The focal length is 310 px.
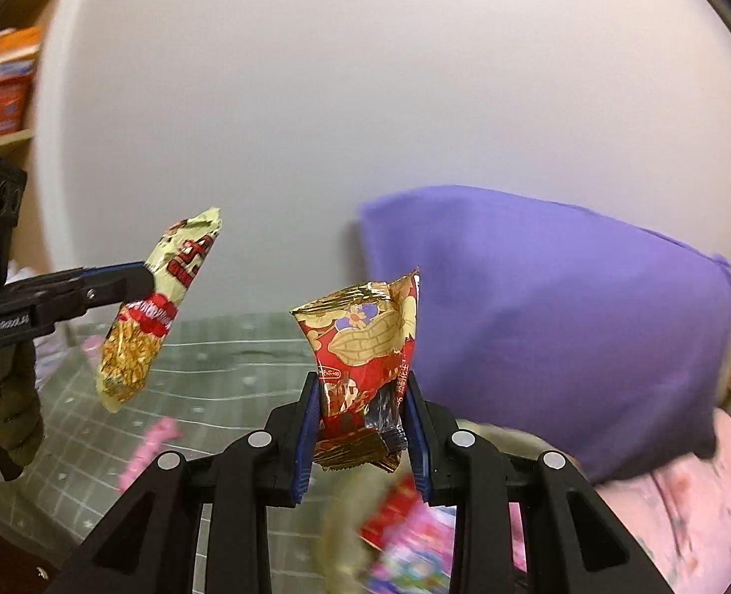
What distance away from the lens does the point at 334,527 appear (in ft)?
0.775

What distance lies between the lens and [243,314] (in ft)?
1.530

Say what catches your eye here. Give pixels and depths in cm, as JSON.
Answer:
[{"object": "green checked tabletop", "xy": [240, 369], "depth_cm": 43.5}, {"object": "yellow wrapper", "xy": [155, 309], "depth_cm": 15.1}]

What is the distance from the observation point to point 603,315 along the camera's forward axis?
332 millimetres

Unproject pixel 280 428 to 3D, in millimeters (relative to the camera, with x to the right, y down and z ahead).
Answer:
(-26, 40, 85)

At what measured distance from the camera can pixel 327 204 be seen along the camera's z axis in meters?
0.403

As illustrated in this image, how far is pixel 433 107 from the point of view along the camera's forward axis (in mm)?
342

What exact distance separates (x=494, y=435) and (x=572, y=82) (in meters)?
0.510

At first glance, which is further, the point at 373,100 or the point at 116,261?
the point at 116,261

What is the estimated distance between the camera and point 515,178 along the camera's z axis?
0.386 meters

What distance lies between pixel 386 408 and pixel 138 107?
526 mm

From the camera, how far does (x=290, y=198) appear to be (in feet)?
1.299

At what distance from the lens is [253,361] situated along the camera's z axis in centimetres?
43.7

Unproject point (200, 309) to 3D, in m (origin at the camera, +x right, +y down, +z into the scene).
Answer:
(-0.277, 0.019, 0.466)

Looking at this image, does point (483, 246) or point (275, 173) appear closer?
point (483, 246)

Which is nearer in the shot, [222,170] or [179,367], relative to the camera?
[222,170]

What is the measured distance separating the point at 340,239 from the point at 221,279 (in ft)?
0.652

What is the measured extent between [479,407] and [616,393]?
0.283 meters
